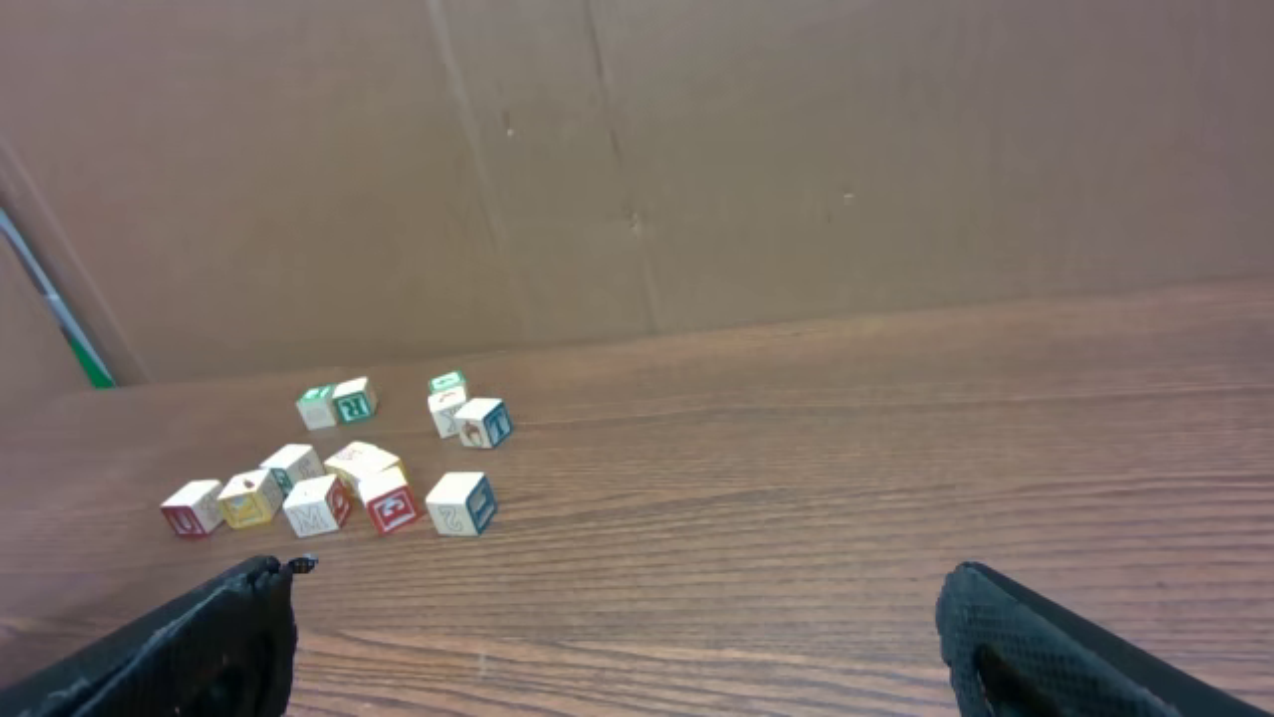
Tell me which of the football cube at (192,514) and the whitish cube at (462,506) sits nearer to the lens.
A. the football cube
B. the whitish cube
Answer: B
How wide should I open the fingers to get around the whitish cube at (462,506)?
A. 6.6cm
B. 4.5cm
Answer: B
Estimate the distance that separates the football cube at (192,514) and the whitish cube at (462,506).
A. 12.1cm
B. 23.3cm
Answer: B
